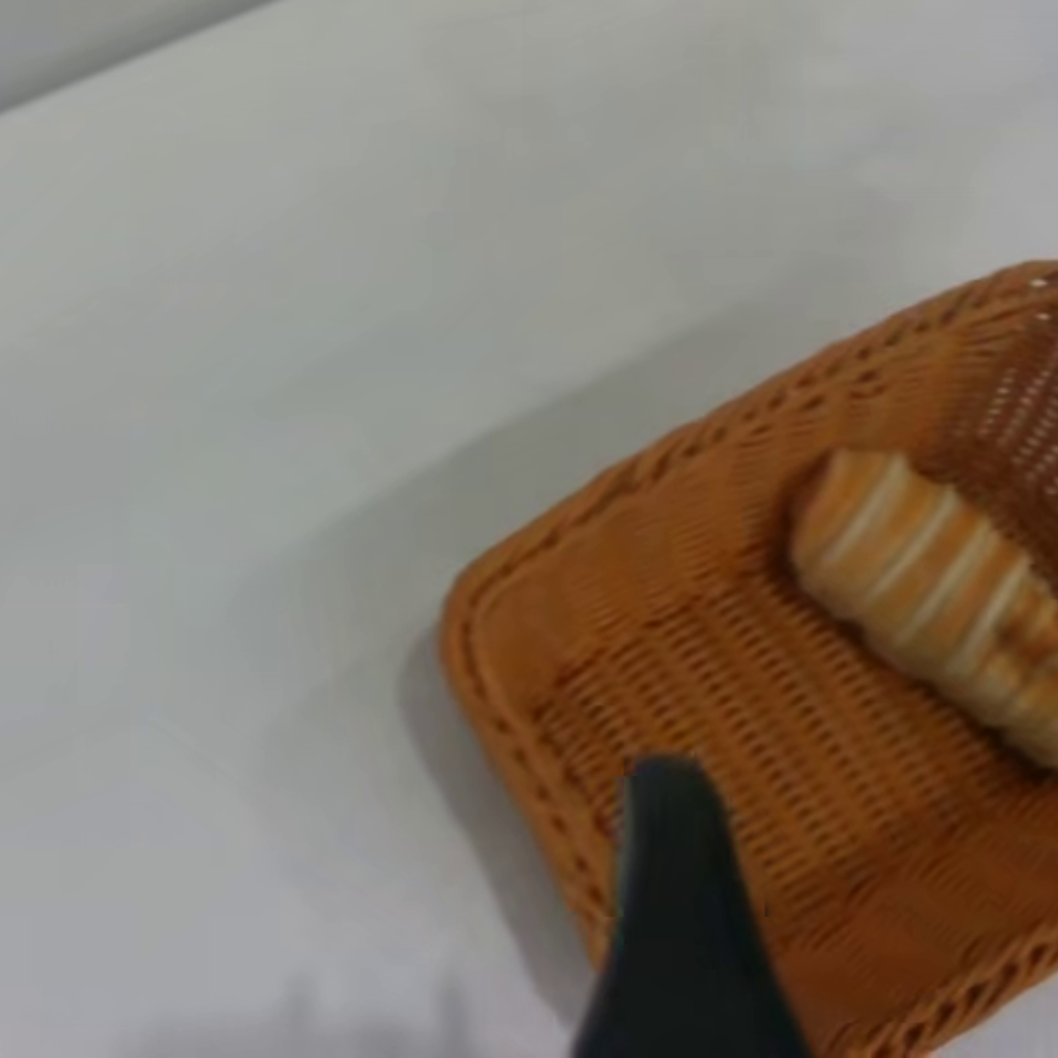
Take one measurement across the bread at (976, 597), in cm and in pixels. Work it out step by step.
Real span ≈ 6.0 cm
Edges: (911, 673), (1019, 548)
Apparent span = √((1019 - 911)² + (673 - 548)²) = 165 px
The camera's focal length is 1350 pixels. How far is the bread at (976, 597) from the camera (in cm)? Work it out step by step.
Distance = focal length · real span / apparent span = 1350 · 6.0 / 165 = 49.1 cm
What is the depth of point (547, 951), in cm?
9.4
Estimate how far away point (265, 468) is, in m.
0.553
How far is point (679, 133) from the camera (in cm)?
62.2
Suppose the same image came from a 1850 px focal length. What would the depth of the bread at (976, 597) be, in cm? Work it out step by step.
Distance = focal length · real span / apparent span = 1850 · 6.0 / 165 = 67.3 cm
